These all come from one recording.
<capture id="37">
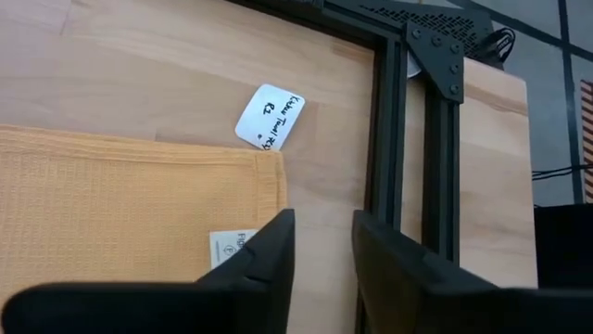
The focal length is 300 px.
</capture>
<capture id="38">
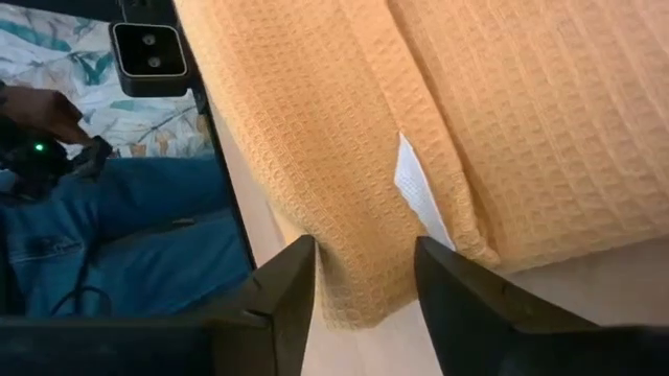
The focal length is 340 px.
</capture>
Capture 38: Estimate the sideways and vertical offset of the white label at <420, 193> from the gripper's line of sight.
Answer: 1.5 cm to the right, 1.9 cm up.
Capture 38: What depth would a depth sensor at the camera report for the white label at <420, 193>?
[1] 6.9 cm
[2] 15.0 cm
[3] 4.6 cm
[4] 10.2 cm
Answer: 4
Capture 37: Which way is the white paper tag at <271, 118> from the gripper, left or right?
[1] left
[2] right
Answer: 1
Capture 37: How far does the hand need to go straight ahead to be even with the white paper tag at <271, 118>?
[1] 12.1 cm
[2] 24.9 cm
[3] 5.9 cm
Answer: 1
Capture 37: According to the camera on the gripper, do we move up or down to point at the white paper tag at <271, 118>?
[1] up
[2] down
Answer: 1
